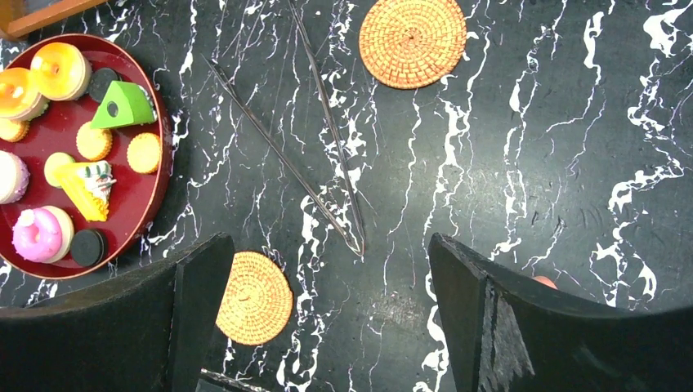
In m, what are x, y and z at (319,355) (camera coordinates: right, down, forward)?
(-0.029, 0.161, 0.363)

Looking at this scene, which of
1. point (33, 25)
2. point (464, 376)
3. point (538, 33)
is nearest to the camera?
point (464, 376)

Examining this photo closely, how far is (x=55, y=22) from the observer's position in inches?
18.66

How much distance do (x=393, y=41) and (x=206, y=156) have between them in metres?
0.243

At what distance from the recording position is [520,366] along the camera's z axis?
0.072 m

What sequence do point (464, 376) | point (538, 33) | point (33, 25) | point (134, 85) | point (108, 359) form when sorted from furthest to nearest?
point (33, 25)
point (134, 85)
point (538, 33)
point (464, 376)
point (108, 359)

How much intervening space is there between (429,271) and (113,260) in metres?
0.377

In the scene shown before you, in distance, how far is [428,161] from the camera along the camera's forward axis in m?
0.350

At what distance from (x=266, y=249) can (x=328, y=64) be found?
0.692 ft

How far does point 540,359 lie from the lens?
0.065 m

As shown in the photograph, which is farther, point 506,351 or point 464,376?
point 464,376

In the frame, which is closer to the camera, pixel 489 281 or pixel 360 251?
pixel 489 281

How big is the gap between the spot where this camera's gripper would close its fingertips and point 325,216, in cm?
22.0

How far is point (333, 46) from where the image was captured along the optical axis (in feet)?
1.247

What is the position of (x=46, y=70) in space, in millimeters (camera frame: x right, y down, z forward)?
(-366, -157, 426)

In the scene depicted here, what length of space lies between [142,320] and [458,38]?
357mm

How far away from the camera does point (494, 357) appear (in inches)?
3.36

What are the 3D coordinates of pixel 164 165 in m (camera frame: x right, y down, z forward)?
(-0.207, -0.039, 0.401)

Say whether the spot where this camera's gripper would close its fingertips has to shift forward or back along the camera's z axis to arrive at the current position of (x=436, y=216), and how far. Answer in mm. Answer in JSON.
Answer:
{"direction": "forward", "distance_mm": 195}

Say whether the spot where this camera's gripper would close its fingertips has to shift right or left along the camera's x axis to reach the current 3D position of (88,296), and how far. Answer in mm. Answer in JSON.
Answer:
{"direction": "left", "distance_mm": 53}

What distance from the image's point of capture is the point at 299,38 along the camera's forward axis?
39.0 centimetres

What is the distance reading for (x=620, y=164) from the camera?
310mm

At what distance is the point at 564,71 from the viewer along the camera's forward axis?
32.5 centimetres

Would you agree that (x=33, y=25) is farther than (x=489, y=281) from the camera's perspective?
Yes

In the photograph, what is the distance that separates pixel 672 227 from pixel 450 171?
189 millimetres

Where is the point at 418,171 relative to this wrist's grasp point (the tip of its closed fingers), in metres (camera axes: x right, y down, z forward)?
(0.079, -0.046, 0.202)

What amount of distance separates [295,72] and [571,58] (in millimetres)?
272
